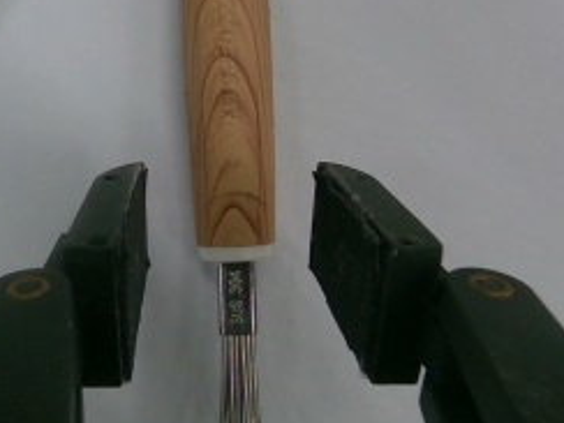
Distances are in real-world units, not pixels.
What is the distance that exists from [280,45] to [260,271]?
0.067m

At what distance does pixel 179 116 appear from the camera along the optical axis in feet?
0.465

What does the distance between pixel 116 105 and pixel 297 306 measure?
0.080m

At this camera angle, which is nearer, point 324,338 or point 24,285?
point 24,285

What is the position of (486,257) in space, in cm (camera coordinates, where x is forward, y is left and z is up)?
(16.8, -6.2, -1.4)

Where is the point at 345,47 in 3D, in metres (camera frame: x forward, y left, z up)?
(0.151, -0.018, 0.049)

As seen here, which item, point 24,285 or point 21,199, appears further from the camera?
point 21,199

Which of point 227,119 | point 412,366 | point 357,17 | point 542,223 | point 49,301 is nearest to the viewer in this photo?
point 49,301

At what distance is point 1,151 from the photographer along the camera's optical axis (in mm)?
131

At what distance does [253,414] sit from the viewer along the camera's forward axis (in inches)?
5.61

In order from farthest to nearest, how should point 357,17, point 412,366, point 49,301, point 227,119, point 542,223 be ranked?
1. point 542,223
2. point 357,17
3. point 227,119
4. point 412,366
5. point 49,301

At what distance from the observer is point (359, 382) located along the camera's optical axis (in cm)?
16.3

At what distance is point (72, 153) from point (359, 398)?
114mm

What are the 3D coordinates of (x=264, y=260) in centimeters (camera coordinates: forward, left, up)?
(15.2, 0.6, -1.4)

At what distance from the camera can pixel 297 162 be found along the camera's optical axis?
151mm

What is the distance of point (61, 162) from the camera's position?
135 millimetres

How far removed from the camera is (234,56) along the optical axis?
0.405ft

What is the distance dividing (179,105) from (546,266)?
0.412 ft

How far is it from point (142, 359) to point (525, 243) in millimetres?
124

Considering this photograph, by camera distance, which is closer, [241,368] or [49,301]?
[49,301]

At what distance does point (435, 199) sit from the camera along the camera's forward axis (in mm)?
162

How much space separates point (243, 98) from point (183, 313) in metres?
0.066

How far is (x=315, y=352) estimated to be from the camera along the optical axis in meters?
0.158
